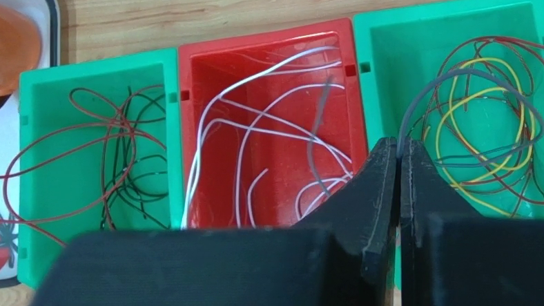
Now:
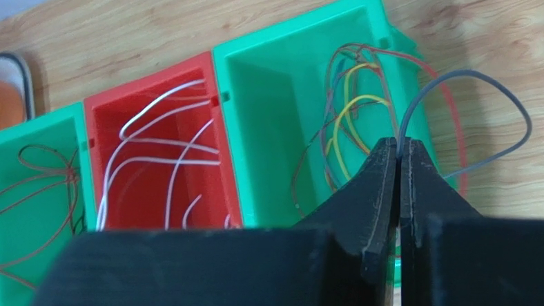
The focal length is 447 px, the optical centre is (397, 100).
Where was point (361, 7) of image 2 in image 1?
[527, 3]
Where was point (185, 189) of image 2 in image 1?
[249, 160]
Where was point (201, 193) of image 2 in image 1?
[268, 167]
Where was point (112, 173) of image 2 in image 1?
[204, 131]
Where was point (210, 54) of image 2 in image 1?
[349, 21]
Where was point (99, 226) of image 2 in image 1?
[189, 188]
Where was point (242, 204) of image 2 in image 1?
hidden
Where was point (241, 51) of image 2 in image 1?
[386, 24]
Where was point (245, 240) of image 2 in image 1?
on the gripper
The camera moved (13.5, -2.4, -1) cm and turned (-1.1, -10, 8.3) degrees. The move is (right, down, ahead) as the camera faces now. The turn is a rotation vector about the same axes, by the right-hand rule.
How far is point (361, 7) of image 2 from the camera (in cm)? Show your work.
Same point in image 1: (527, 3)
Lens distortion: small
With the camera's turn undone = (527, 3) rotated by (1.1, 10, -8.3) degrees = (600, -38)
Shift in x = 600 - 361 = 239 px
Pixels from centre = 600 - 397 = 203 px
Depth = (focal length * move right - pixels from centre * move ahead) / shift = (447 * 13.5 - 203 * (-1)) / 239 = (6034.5 - (-203)) / 239 = 6237.5 / 239 = 26.1 cm
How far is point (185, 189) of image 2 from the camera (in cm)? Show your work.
Same point in image 1: (249, 160)
Lens distortion: small
With the camera's turn undone = (249, 160) rotated by (1.1, 10, -8.3) degrees = (341, 163)
Shift in x = 341 - 185 = 156 px
Pixels from centre = 341 - 397 = -56 px
Depth = (focal length * move right - pixels from centre * move ahead) / shift = (447 * 13.5 - (-56) * (-1)) / 156 = (6034.5 - 56) / 156 = 5978.5 / 156 = 38.3 cm
